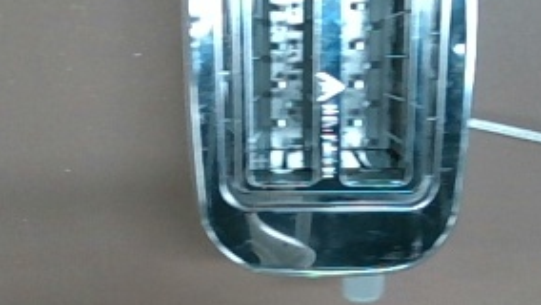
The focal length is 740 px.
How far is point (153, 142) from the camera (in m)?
0.589
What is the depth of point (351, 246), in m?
0.420
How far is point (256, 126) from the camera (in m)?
0.414
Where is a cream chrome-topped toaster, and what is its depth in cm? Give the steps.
Pixel: (332, 44)
Edges: (187, 40), (475, 40)
Span in pixels = 475 - 187 = 288 px
Real span: about 15.3 cm
Depth = focal length * real span / span in pixels = 740 * 15.3 / 288 = 39.3 cm
